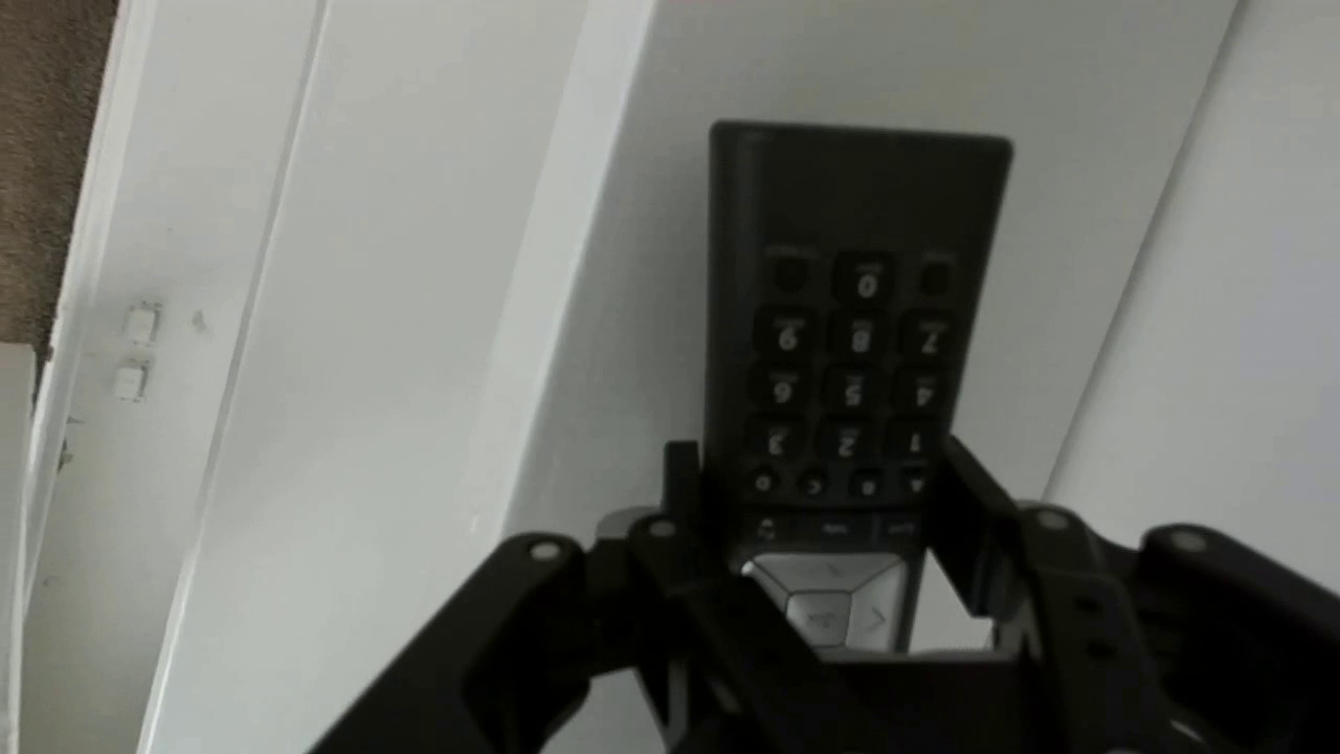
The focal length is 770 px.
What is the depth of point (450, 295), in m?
0.427
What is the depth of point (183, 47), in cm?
67.1
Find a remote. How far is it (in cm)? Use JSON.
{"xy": [853, 207], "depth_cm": 12.1}
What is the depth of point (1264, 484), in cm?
28.4
